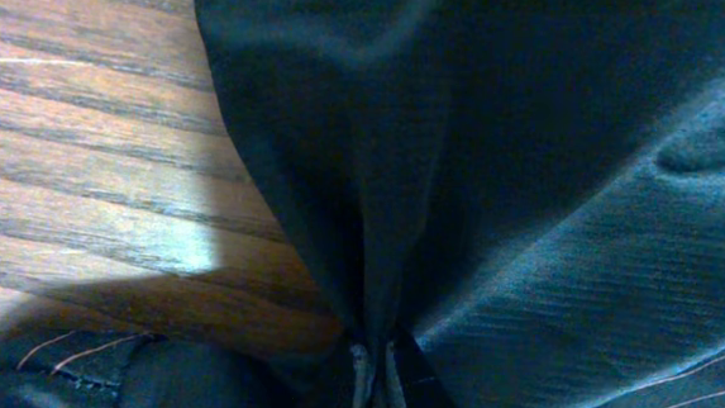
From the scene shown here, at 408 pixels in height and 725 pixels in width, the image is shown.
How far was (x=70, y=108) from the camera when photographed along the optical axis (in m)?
0.09

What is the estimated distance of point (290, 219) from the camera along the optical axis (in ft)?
0.31

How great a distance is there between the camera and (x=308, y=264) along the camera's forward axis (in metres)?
0.10

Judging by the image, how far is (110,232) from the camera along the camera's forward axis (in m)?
0.10

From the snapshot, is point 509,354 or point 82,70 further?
point 509,354

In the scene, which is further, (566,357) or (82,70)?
(566,357)

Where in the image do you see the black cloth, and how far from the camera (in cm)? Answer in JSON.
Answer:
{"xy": [500, 160], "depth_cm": 9.4}

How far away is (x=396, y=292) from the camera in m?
0.10

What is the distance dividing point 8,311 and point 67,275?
1.7 cm

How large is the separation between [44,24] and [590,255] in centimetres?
13.0

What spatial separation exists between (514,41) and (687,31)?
37mm

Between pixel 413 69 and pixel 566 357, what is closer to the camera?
pixel 413 69

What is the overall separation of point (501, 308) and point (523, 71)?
0.191 feet

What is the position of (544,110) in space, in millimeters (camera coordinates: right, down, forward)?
(42, -21, 92)

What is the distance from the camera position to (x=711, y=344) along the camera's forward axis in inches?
4.18

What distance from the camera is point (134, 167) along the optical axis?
0.09 meters

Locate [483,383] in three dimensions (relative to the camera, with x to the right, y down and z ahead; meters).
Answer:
(0.034, 0.049, 0.112)

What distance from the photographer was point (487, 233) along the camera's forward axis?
0.10 m
